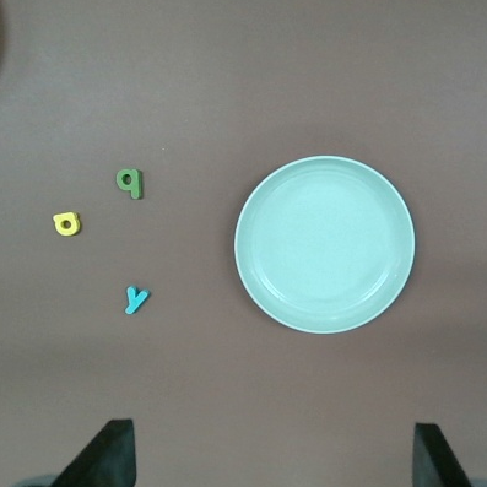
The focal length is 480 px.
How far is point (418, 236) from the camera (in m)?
0.550
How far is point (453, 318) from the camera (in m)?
0.572
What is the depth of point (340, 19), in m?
0.501
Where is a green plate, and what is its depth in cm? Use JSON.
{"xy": [324, 228], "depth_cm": 54.1}
